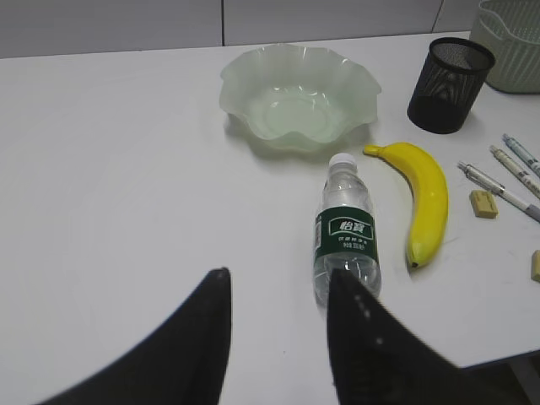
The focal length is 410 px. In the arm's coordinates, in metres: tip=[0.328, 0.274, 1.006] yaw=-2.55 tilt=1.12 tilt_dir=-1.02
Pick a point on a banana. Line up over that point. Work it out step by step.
Banana: pixel (420, 169)
Spot straight below the gripper: below the image
Offset right in the image ≈ 0.185 m
Offset up in the image ≈ 0.278 m
Image right, in the arm's axes = (cos(yaw), sin(yaw)) = (cos(-2.55), sin(-2.55)) = (-0.830, -0.558)
Image up, in the arm's axes = (-sin(yaw), cos(yaw)) = (0.558, -0.830)
Move = offset right × image right + offset up × image up = 0.185 × (-0.830, -0.558) + 0.278 × (0.558, -0.830) = (0.002, -0.334) m
Target = tip + move = (0.328, 0.274) + (0.002, -0.334) = (0.330, -0.060) m
Distance to move = √(0.002² + (-0.334)²) = 0.334 m
Lined up already (within 0.02 m)? 0.334 ≥ 0.02, so no
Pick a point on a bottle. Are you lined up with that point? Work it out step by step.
Bottle: pixel (346, 244)
Spot straight below the gripper: below the image
Offset right in the image ≈ 0.079 m
Offset up in the image ≈ 0.152 m
Image right, in the arm's axes = (cos(yaw), sin(yaw)) = (cos(-2.55), sin(-2.55)) = (-0.830, -0.558)
Image up, in the arm's axes = (-sin(yaw), cos(yaw)) = (0.558, -0.830)
Move = offset right × image right + offset up × image up = 0.079 × (-0.830, -0.558) + 0.152 × (0.558, -0.830) = (0.019, -0.170) m
Target = tip + move = (0.328, 0.274) + (0.019, -0.170) = (0.347, 0.104) m
Distance to move = √(0.019² + (-0.170)²) = 0.171 m
Lined up (within 0.02 m)? 0.171 ≥ 0.02, so no
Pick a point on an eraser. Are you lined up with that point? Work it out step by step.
Eraser: pixel (483, 200)
Spot straight below the gripper: below the image
Offset right in the image ≈ 0.256 m
Offset up in the image ≈ 0.252 m
Image right, in the arm's axes = (cos(yaw), sin(yaw)) = (cos(-2.55), sin(-2.55)) = (-0.830, -0.558)
Image up, in the arm's axes = (-sin(yaw), cos(yaw)) = (0.558, -0.830)
Move = offset right × image right + offset up × image up = 0.256 × (-0.830, -0.558) + 0.252 × (0.558, -0.830) = (-0.072, -0.352) m
Target = tip + move = (0.328, 0.274) + (-0.072, -0.352) = (0.256, -0.078) m
Distance to move = √((-0.072)² + (-0.352)²) = 0.359 m
Lined up (within 0.02 m)? 0.359 ≥ 0.02, so no
